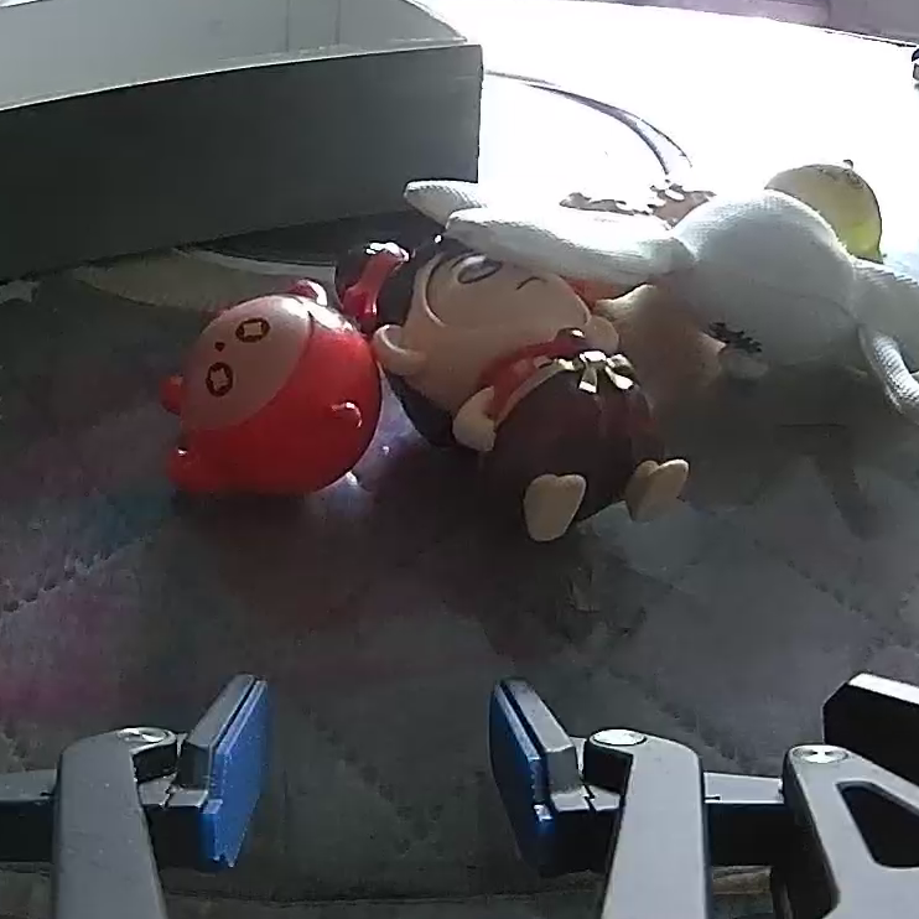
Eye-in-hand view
Operator: Depth of the grey open box at pixel (128, 162) from the viewer? Report lengths in centimeters.
Robot: 31
Operator: Out of the red round toy at pixel (279, 418) and the white plush rabbit at pixel (772, 297), which is closer in?
Robot: red round toy
Operator: Teleop here, how wide is the red round toy at pixel (279, 418) so I can set the jaws? Report lengths in centimeters.
Robot: 5
Operator: What's the depth of the dark red dress at pixel (536, 398) in this frame? Report lengths in centimeters.
Robot: 20
